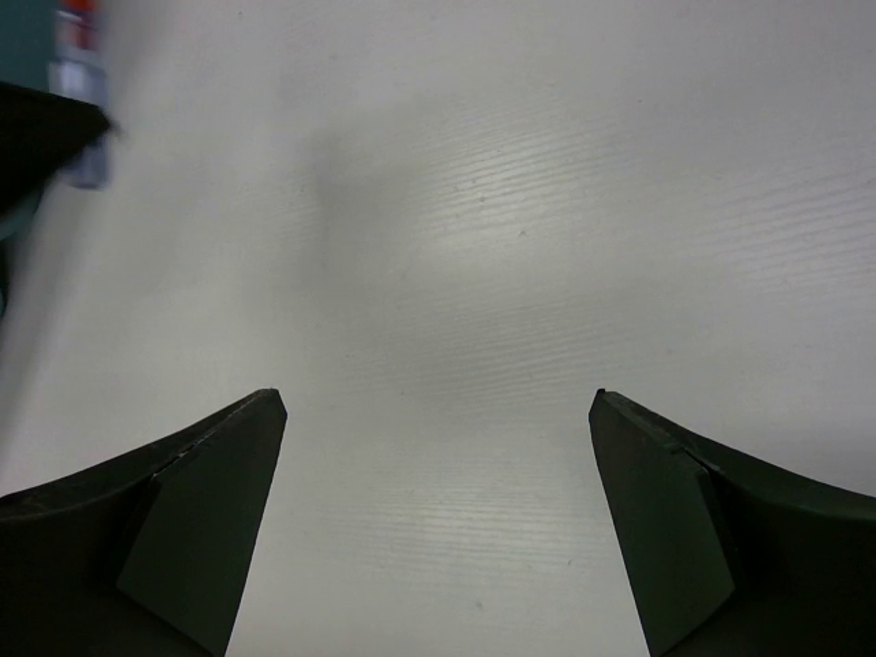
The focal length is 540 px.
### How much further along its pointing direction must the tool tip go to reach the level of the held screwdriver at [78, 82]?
6.2 inches in the pointing direction.

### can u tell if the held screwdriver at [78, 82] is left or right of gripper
Left, as far as I can tell.

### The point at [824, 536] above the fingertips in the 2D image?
No.

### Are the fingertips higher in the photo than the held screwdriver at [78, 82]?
No.

